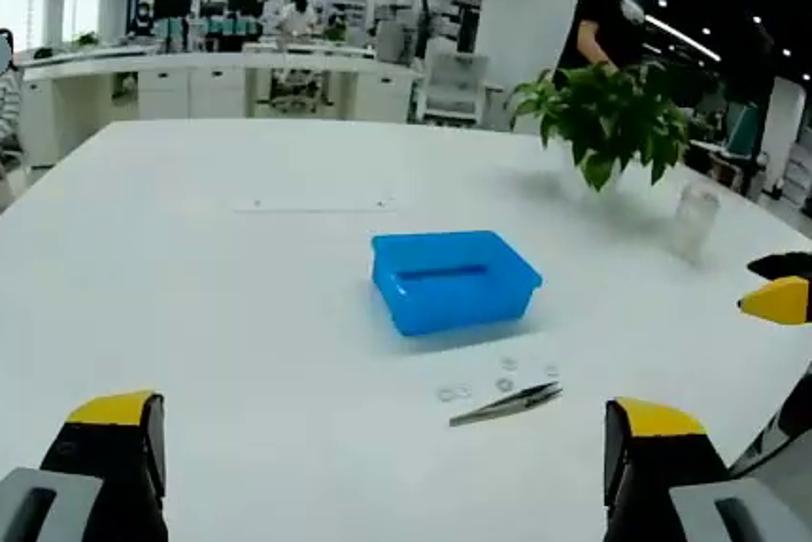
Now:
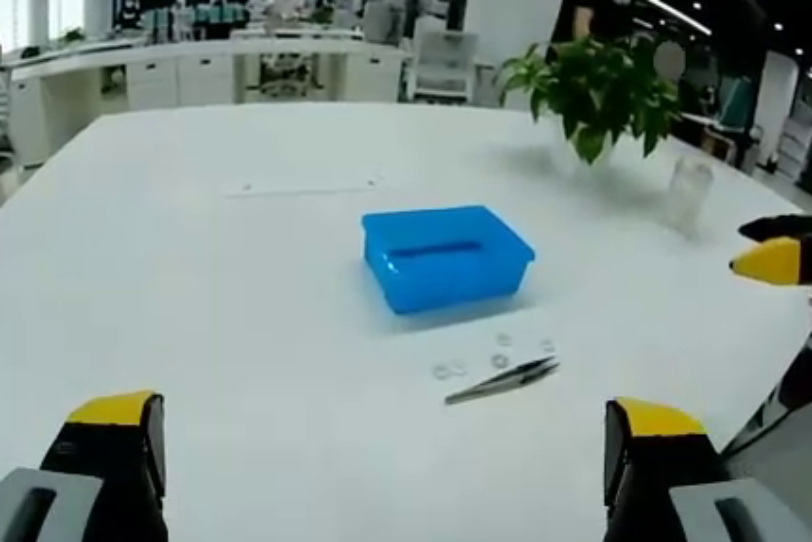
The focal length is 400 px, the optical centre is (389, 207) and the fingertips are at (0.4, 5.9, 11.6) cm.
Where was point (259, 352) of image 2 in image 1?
[265, 367]
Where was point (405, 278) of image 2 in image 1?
[412, 300]
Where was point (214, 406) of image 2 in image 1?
[216, 415]
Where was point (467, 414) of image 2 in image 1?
[470, 436]
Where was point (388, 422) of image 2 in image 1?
[392, 441]
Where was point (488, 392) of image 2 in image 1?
[492, 414]
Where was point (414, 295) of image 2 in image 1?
[421, 317]
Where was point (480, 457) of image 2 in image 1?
[482, 479]
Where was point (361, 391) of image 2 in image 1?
[366, 411]
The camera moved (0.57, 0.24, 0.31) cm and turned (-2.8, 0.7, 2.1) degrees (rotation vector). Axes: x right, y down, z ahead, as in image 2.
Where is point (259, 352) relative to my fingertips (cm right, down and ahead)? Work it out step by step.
Same point in image 1: (265, 367)
Lens distortion: too large to triangulate
Depth ≈ 32.1 cm
Right of the camera ≈ -11.4 cm
Down from the camera ≈ 12.7 cm
Offset = (right, down, depth) − fingertips = (-11.4, 12.7, 32.1) − (0.4, 5.9, 11.6) = (-11.8, 6.8, 20.5) cm
Between the fingers? no
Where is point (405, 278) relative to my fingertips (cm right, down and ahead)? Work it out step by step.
Same point in image 1: (412, 300)
Lens distortion: small
Corrected for the turn = (412, 300) rotated by (2.8, -0.7, -2.1) degrees = (410, 279)
Parallax in x = 410 − 405 = 5 px, too small to triangulate
Depth ≈ 36.4 cm
Right of the camera = (x − centre x) × depth ÷ focal length = (405 − 389) × 36.4 ÷ 400 = 1.5 cm
Down from the camera = (y − centre y) × depth ÷ focal length = (278 − 207) × 36.4 ÷ 400 = 6.5 cm
Offset = (right, down, depth) − fingertips = (1.5, 6.5, 36.4) − (0.4, 5.9, 11.6) = (1.1, 0.6, 24.8) cm
Between the fingers? no
